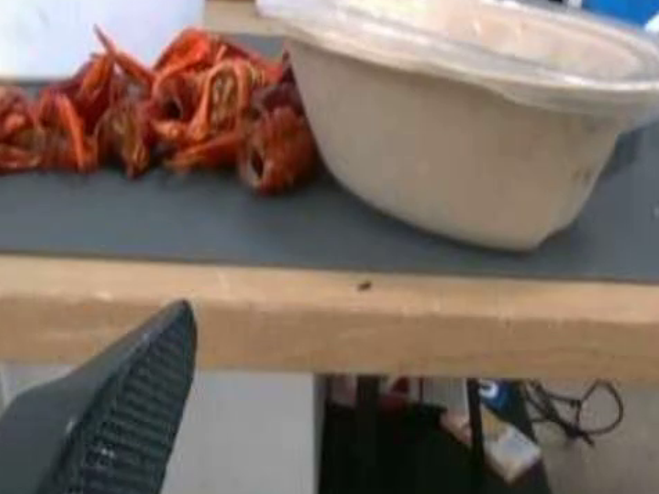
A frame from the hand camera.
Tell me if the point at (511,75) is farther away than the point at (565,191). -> Nope.
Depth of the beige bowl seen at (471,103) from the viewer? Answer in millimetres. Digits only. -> 237
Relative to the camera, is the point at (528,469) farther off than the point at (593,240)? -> Yep.
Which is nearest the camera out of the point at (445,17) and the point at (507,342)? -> point at (507,342)
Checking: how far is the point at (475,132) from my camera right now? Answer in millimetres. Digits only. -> 243
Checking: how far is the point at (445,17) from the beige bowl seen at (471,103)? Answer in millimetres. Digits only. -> 137
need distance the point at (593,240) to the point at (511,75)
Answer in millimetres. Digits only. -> 97
